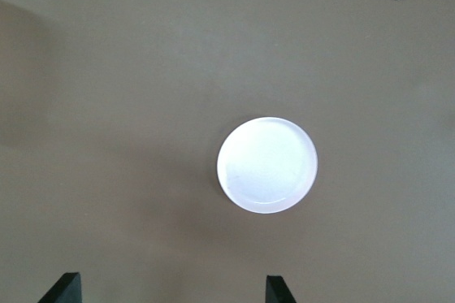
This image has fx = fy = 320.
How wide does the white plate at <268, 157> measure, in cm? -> The white plate at <268, 157>: about 18.9 cm.
